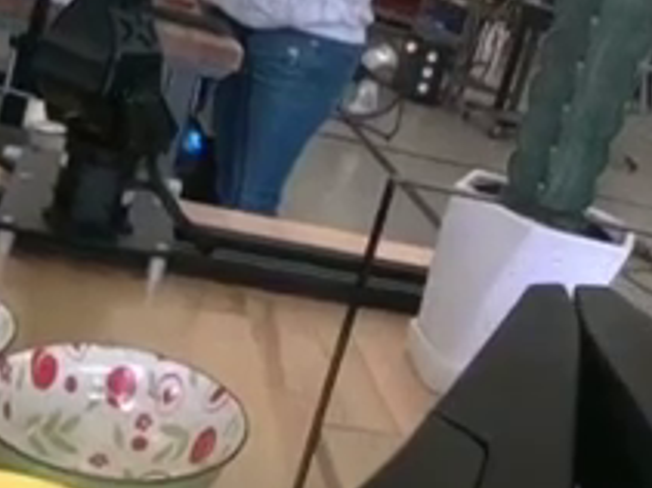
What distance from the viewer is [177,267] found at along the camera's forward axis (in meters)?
0.774

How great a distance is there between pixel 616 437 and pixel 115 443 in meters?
0.449

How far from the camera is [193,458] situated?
49.1 cm

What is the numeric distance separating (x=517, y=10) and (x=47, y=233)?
393.3 cm

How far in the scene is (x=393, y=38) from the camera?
442.1 centimetres

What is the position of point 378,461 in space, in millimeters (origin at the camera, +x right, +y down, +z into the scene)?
(32, 122, 575)

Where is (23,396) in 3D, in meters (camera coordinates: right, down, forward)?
(-0.139, 0.071, 0.498)

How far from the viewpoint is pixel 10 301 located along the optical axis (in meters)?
0.661

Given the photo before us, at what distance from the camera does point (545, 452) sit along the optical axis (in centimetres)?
6.6

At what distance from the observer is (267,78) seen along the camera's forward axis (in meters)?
1.922

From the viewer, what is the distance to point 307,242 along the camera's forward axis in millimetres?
879

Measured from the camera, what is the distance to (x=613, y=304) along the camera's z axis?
0.306 ft

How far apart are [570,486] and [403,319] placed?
2.412 ft

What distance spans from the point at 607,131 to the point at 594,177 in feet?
0.108

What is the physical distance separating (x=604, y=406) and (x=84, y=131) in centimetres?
70.3

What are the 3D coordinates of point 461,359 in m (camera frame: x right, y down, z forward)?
(0.094, 0.077, 0.676)

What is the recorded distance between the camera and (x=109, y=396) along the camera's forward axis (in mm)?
516
